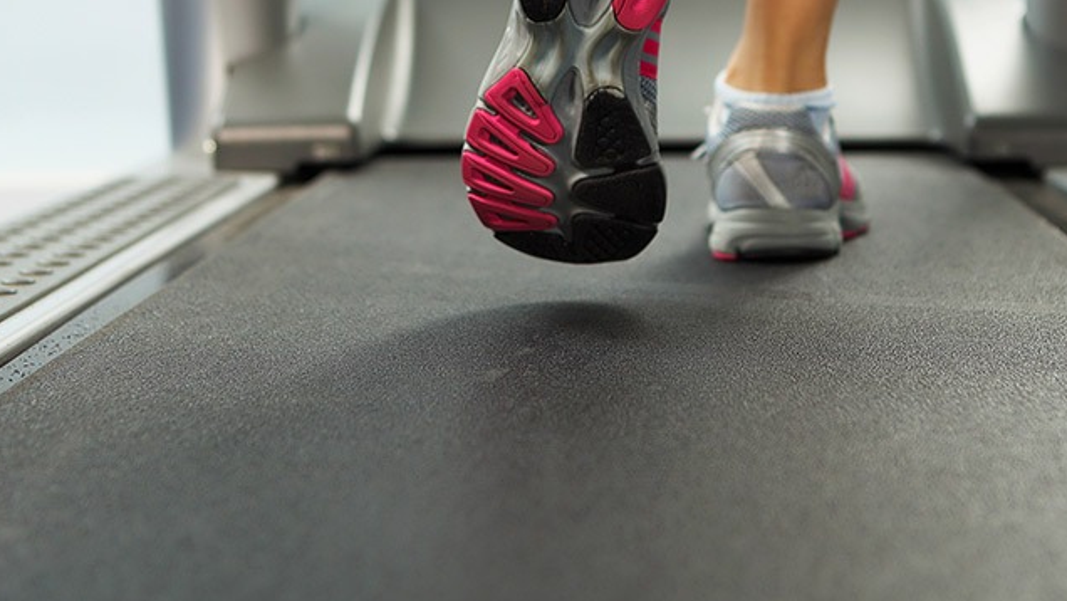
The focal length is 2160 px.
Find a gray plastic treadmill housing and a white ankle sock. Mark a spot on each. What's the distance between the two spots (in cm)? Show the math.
Gray plastic treadmill housing: pixel (883, 49), depth ≈ 183.3 cm
White ankle sock: pixel (772, 101), depth ≈ 135.0 cm
Difference in the image plane ≈ 11.4 cm
Depth difference = 183.3 − 135.0 = 48.3 cm
Total distance = √(difference in the image plane² + depth difference²) = √(11.4² + 48.3²) = 49.6 cm
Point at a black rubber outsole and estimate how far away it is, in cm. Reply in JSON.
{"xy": [604, 114], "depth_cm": 114.8}
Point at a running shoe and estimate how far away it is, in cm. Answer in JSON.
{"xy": [582, 47], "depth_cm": 114.5}
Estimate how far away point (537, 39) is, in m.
1.14
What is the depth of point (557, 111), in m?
1.14
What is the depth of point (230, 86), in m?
1.75
